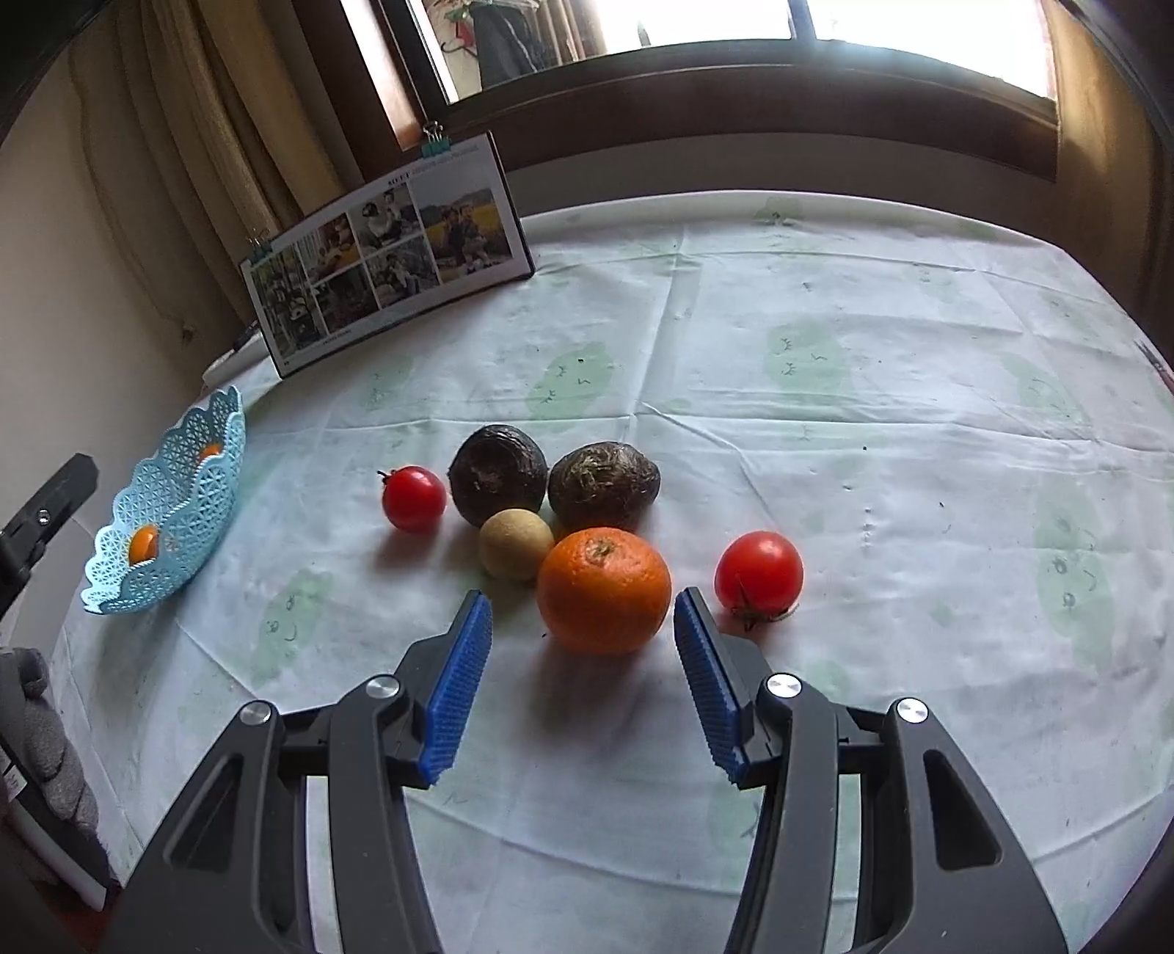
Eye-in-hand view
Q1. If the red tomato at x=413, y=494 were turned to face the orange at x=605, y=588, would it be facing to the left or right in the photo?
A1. right

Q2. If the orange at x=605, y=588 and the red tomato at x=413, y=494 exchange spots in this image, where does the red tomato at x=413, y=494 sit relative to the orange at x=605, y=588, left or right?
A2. right

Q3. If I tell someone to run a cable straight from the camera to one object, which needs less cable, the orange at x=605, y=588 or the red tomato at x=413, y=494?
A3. the orange

